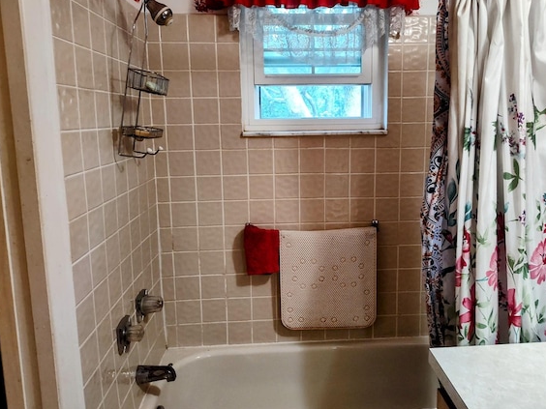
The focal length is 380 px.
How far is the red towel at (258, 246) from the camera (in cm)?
176.0
